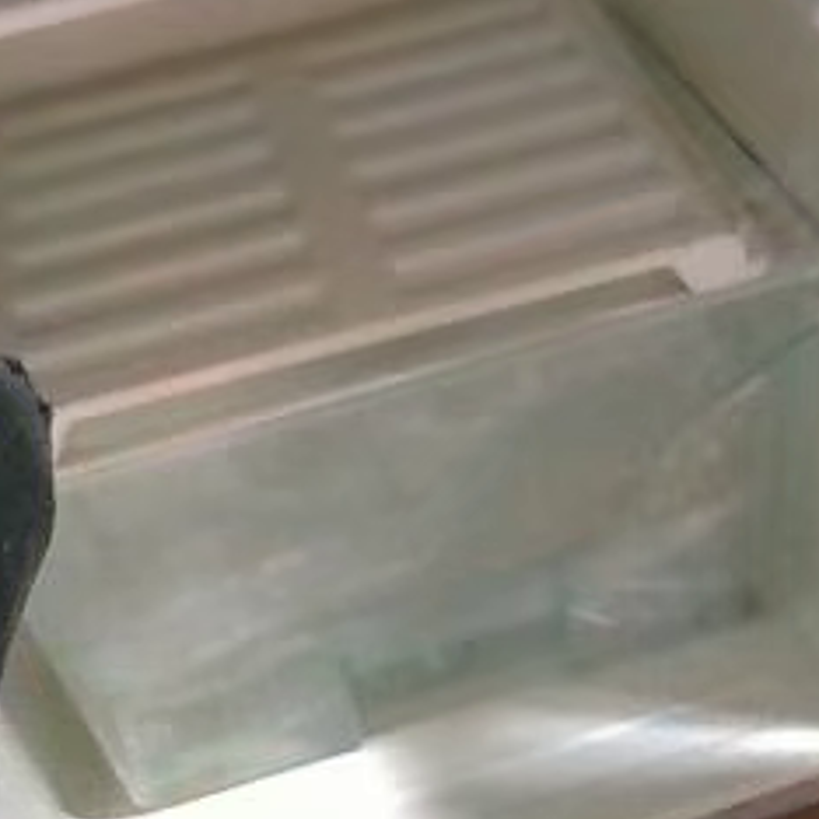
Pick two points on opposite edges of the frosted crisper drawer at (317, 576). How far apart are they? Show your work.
Real span ≈ 36.0 cm
Opposite edges: (43, 653), (812, 440)
Apparent span = sqrt((812 - 43)^2 + (653 - 440)^2) = 798 px
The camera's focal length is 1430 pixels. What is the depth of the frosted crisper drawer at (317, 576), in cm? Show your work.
Distance from the camera = focal length * real span / apparent span = 1430 * 36.0 / 798 = 64.5 cm
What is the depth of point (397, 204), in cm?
60.7
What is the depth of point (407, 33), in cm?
71.4
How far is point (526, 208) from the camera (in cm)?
59.4
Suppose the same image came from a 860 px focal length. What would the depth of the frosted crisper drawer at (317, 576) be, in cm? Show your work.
Distance from the camera = focal length * real span / apparent span = 860 * 36.0 / 798 = 38.8 cm
